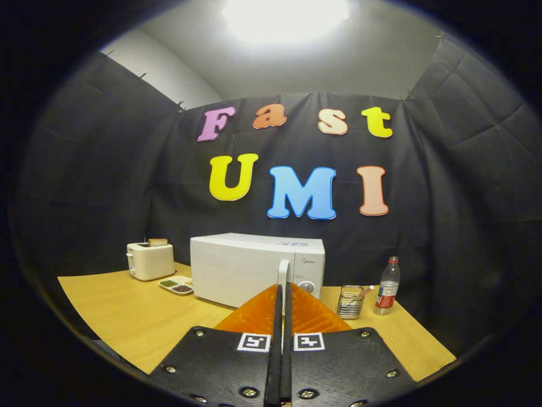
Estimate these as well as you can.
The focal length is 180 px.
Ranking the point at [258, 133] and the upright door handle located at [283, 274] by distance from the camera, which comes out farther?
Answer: point at [258, 133]
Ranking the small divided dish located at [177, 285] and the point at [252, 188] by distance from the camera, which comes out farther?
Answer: point at [252, 188]
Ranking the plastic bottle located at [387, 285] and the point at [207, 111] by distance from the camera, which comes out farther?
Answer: point at [207, 111]
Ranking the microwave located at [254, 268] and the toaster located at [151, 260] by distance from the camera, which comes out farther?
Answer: toaster
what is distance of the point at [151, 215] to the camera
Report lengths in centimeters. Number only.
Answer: 102
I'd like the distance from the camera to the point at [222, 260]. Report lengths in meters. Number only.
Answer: 0.45
